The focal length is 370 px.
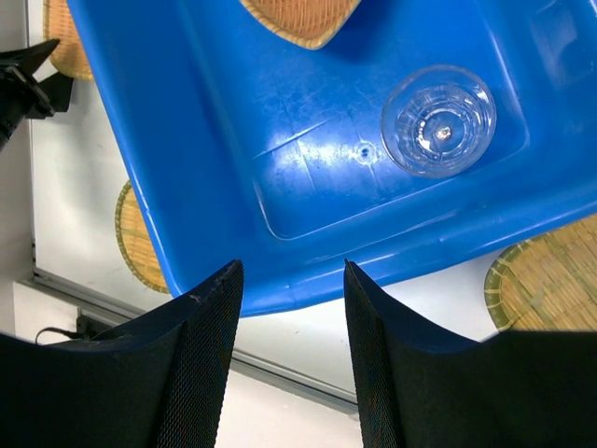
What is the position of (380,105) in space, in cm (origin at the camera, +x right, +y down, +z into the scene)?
(7.6, -12.0, 37.7)

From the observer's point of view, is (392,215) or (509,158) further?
(392,215)

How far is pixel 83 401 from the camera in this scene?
0.163 feet

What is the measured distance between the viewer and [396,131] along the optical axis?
32.3cm

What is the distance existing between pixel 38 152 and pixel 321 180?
1.765ft

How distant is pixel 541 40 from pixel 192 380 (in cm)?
35.2

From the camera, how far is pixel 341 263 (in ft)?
0.871

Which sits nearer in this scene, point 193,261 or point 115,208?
point 193,261

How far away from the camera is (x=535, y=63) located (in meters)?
0.302

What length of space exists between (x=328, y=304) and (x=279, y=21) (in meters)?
0.313

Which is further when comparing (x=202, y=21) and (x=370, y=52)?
(x=202, y=21)

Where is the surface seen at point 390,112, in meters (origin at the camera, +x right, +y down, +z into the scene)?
(0.069, -0.090, 0.303)

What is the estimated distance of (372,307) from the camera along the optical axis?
0.312ft

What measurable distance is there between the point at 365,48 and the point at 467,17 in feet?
0.322

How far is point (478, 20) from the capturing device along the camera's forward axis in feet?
1.084

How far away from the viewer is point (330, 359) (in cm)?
44.5

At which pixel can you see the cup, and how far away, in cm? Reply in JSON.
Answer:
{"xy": [438, 121], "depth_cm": 35.1}

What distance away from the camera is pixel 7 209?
0.670 m
